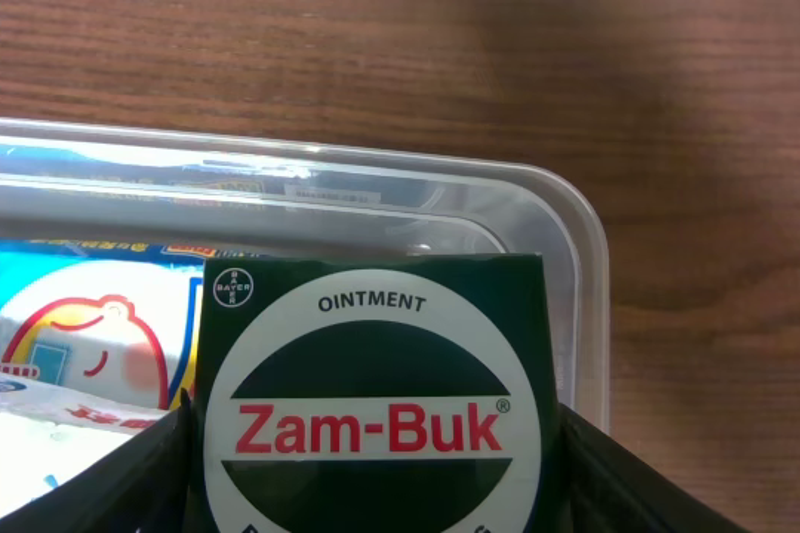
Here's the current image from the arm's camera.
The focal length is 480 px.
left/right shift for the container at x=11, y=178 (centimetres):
left by 15
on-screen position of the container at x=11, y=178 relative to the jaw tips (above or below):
above
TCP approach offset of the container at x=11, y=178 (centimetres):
11
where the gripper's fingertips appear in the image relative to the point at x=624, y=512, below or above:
above
